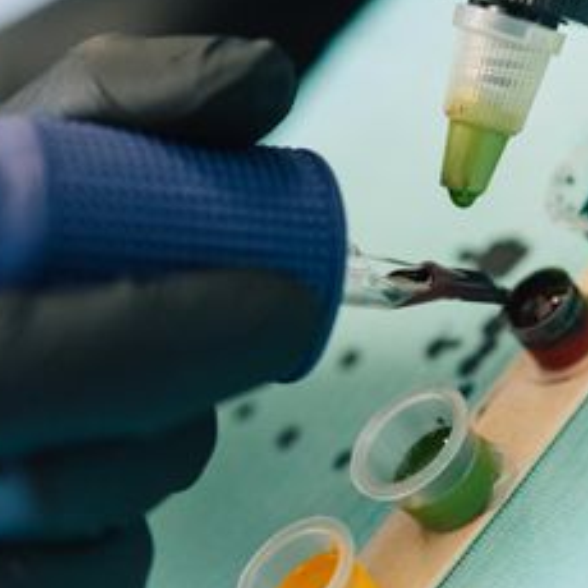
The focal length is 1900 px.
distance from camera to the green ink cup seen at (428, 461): 25 centimetres
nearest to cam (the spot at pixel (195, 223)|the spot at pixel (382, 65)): the spot at pixel (195, 223)
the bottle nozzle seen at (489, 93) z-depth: 23 centimetres
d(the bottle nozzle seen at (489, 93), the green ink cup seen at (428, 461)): 5 centimetres
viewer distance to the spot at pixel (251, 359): 20 centimetres
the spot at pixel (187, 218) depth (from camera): 20 centimetres
